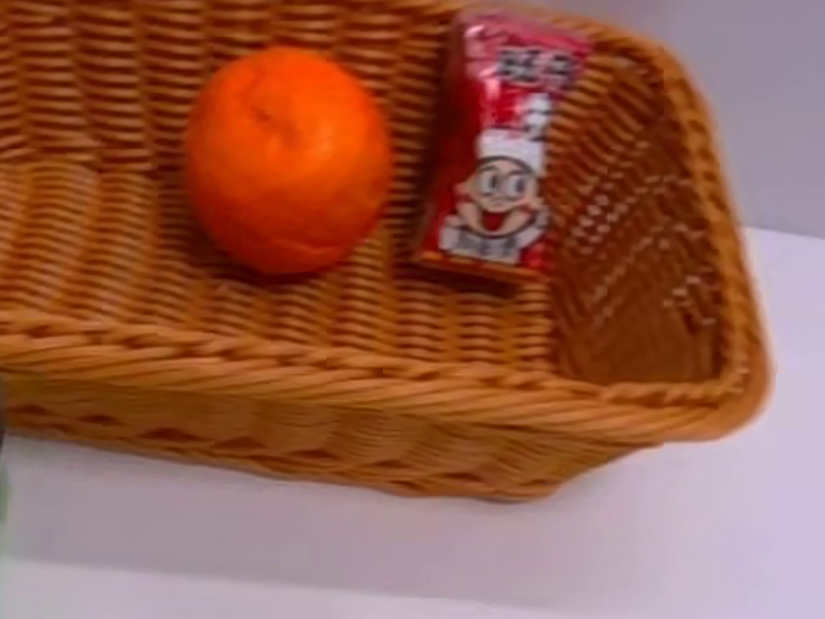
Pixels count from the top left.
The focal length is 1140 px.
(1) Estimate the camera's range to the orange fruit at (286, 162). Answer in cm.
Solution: 36 centimeters
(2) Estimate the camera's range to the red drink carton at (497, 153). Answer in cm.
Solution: 38 centimeters
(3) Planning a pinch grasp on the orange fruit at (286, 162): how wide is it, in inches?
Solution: 3 inches
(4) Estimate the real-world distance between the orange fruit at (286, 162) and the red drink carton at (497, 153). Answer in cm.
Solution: 7 centimeters
